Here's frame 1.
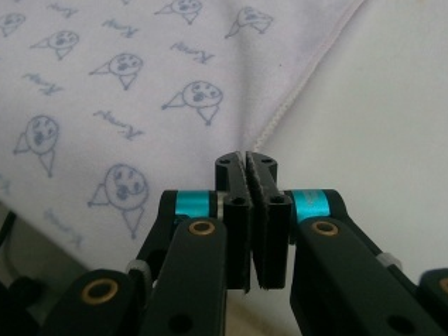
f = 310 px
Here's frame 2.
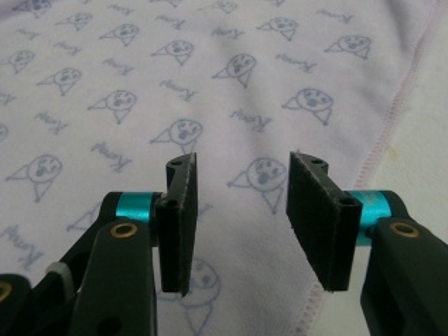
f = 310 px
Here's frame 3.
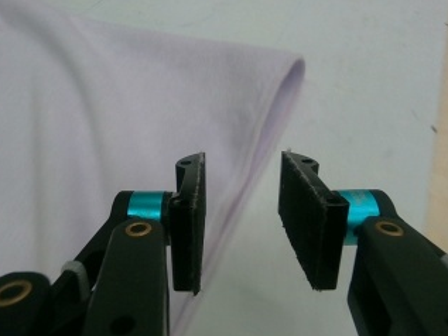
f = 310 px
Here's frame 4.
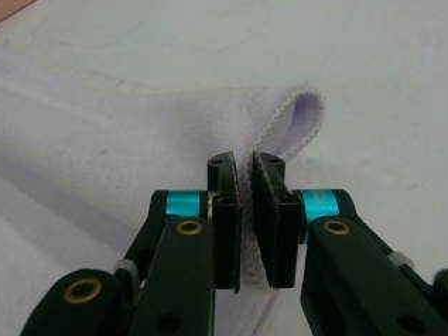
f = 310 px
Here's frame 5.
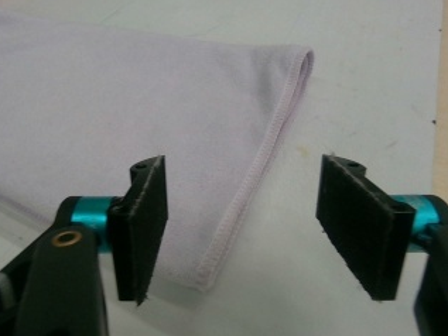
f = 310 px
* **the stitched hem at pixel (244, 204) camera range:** 172 millimetres
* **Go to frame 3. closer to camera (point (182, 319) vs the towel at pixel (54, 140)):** Point (182, 319)
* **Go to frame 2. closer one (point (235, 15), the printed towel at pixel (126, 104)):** The printed towel at pixel (126, 104)
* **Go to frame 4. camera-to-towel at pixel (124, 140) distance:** 175 millimetres
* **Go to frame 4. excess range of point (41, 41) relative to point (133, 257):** 275 millimetres
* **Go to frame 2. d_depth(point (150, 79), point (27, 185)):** 44 millimetres
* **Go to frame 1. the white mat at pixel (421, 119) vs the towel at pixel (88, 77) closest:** The white mat
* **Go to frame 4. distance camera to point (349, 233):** 68 millimetres
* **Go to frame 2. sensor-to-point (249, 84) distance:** 193 millimetres
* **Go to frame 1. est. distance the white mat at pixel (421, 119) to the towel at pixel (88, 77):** 169 millimetres
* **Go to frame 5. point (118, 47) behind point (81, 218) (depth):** 222 millimetres
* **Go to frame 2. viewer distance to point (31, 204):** 152 millimetres
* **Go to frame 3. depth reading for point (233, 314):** 138 millimetres
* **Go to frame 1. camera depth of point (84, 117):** 150 millimetres
